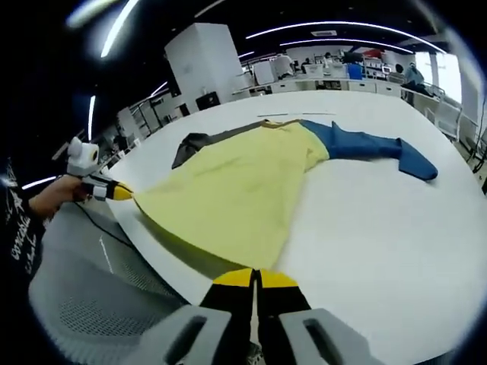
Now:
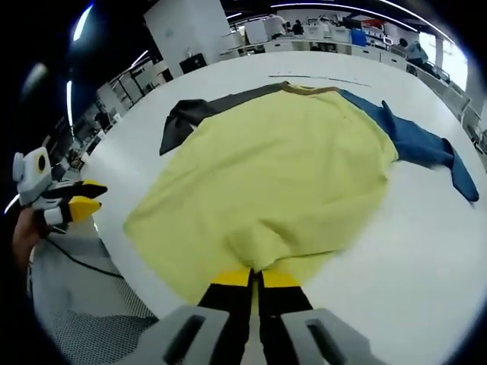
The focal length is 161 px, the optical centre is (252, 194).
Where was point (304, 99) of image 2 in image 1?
[273, 130]
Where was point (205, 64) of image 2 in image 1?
[218, 102]
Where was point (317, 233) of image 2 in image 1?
[248, 196]
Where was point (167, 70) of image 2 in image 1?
[184, 105]
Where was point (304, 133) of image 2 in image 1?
[262, 151]
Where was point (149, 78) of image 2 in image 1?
[167, 110]
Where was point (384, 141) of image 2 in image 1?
[320, 147]
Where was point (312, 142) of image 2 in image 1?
[265, 155]
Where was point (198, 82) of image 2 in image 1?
[206, 119]
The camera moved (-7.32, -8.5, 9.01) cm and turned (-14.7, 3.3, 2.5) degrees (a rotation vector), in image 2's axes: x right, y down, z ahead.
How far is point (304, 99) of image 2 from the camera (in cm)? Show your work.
Same point in image 1: (273, 130)
Lens distortion: too large to triangulate
Estimated depth ~ 24.8 cm
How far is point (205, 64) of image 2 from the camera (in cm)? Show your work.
Same point in image 1: (218, 102)
Lens distortion: too large to triangulate
Estimated depth ~ 183.1 cm
